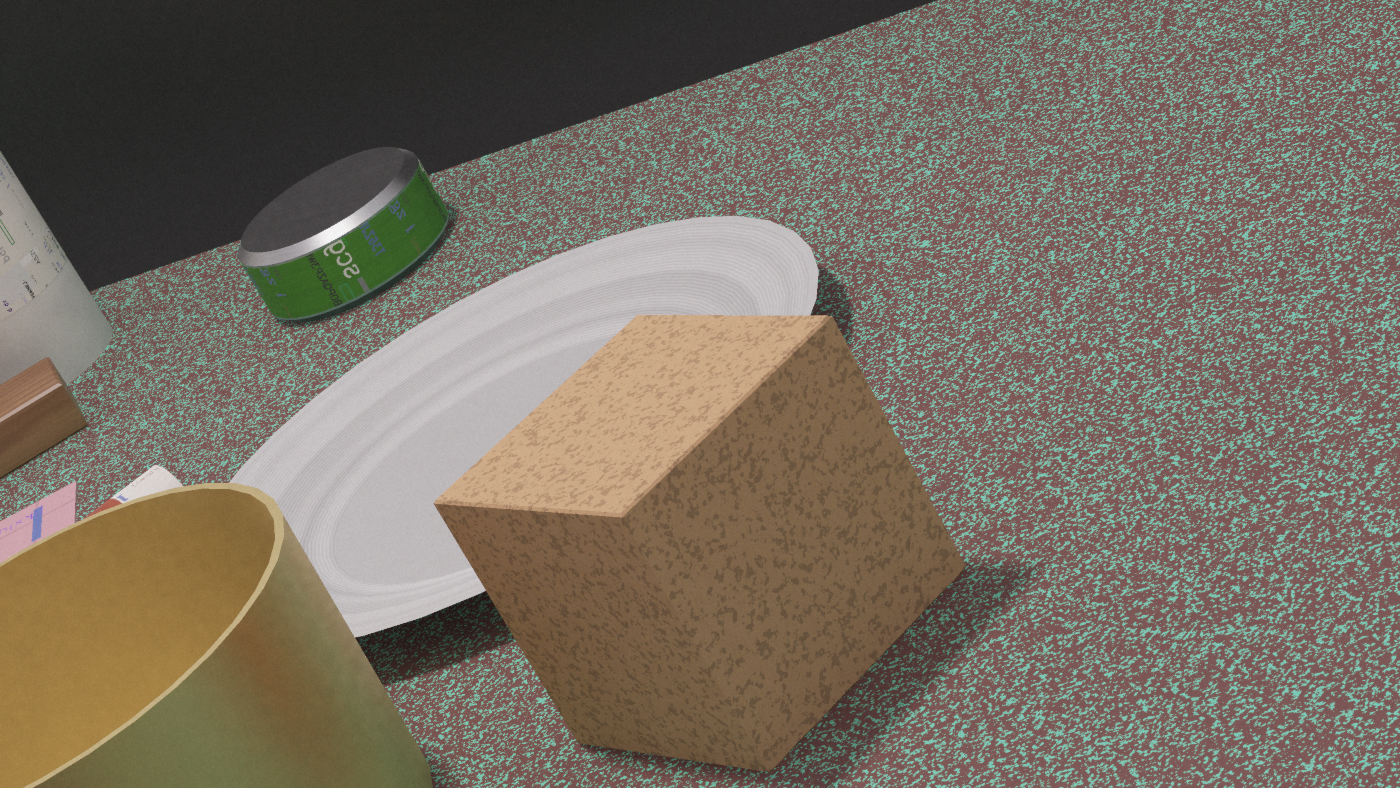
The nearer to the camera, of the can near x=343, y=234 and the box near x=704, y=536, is the box.
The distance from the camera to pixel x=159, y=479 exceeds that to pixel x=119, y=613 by 17 centimetres.
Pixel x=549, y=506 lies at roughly 100 centimetres from the camera.
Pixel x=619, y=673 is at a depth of 103 centimetres.
